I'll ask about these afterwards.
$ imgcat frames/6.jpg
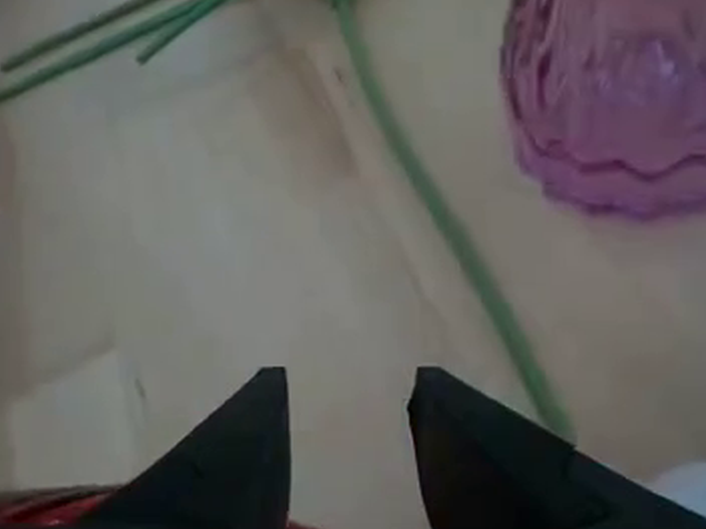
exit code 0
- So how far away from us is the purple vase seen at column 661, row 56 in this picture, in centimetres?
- 14.1 cm, roughly.
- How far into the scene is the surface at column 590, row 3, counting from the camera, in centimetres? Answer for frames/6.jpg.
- The camera is 13.5 cm from the surface at column 590, row 3.
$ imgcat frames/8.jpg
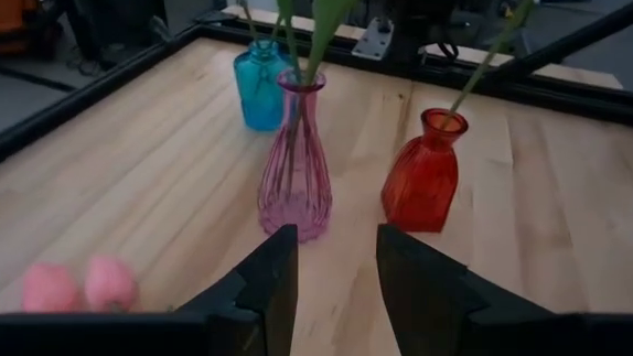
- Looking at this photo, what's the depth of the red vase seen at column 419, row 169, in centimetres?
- I'd estimate 30.2 cm.
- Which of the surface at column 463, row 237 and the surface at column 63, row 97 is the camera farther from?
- The surface at column 63, row 97 is further away.
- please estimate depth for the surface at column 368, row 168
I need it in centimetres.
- It's about 40.5 cm away.
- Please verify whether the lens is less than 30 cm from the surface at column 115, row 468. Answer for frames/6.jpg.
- yes
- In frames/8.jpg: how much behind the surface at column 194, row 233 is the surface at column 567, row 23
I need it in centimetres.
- Around 292.1 cm, I think.
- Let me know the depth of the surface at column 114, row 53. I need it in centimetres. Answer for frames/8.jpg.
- Roughly 215.3 cm from the viewpoint.
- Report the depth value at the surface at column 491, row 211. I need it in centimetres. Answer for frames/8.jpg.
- Approximately 36.9 cm.
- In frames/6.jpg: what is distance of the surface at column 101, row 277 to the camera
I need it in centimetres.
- 21.5 cm, roughly.
